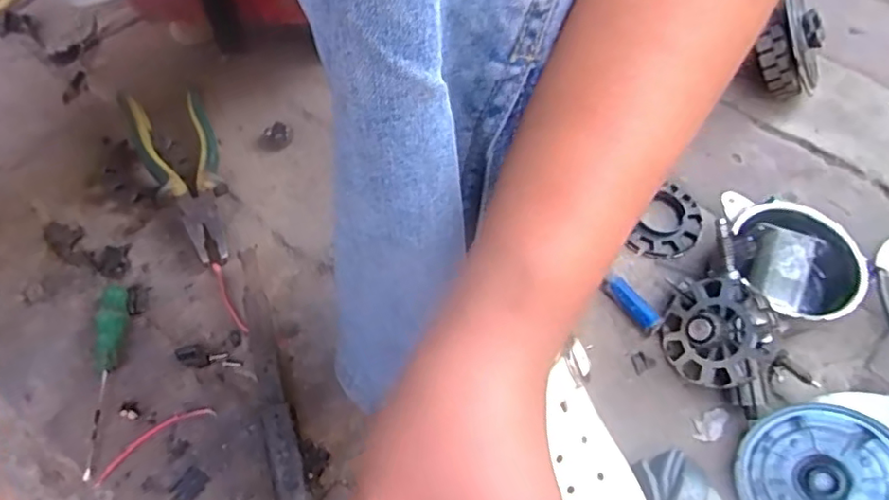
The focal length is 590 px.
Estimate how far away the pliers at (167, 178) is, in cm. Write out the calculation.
Edges: (120, 95), (224, 264)
True size parallel to the image plane ≈ 17.4 cm
Size in the image = sqrt((224 - 120)^2 + (264 - 95)^2) = 198 px
Distance = focal length * true size / size in the image = 590 * 17.4 / 198 = 51.8 cm
